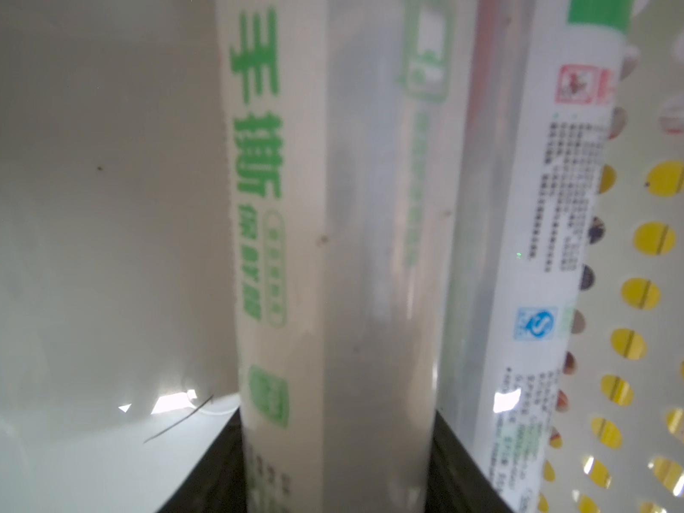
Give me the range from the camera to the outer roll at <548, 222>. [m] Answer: 0.07 metres
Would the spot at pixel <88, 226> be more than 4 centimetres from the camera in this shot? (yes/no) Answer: Yes
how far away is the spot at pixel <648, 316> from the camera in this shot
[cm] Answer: 8 centimetres
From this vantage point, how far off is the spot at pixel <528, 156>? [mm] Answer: 67 millimetres
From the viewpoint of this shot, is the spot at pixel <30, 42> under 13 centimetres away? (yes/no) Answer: Yes
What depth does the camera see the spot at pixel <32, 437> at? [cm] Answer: 9 centimetres
